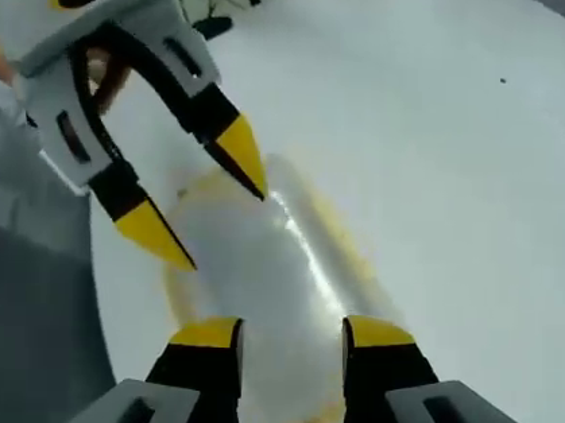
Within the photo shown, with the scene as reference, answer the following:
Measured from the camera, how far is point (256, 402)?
0.194m

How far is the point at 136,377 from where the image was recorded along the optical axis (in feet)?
0.708

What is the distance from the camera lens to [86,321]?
0.254 m

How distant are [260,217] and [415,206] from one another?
145 mm

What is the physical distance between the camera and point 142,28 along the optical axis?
4.11 inches

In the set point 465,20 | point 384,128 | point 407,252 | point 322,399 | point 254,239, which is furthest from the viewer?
point 465,20

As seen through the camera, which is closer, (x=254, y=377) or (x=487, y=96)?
(x=254, y=377)

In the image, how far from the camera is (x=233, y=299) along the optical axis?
0.238 m

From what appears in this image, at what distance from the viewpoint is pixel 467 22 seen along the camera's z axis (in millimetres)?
372

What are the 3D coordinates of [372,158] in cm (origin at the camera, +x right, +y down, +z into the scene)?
(9.1, -5.3, 27.4)

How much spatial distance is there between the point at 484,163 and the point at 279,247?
0.749 feet

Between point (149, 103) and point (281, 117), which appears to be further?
point (149, 103)

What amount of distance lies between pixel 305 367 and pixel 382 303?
79 mm

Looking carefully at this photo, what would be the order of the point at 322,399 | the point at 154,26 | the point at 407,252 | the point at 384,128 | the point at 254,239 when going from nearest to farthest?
1. the point at 154,26
2. the point at 322,399
3. the point at 407,252
4. the point at 254,239
5. the point at 384,128

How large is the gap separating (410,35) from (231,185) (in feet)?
1.235

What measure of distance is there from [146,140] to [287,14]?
37.5cm

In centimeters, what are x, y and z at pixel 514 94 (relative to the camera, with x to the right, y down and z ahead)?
(32.3, -15.2, 27.3)

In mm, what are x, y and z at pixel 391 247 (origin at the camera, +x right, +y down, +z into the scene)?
(93, 32, 230)

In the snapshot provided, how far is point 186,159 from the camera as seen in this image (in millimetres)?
326

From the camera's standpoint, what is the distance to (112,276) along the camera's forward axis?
271mm

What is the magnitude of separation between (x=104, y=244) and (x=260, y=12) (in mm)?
533

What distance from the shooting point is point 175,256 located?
0.455 ft

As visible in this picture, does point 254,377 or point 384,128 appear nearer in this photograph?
point 254,377
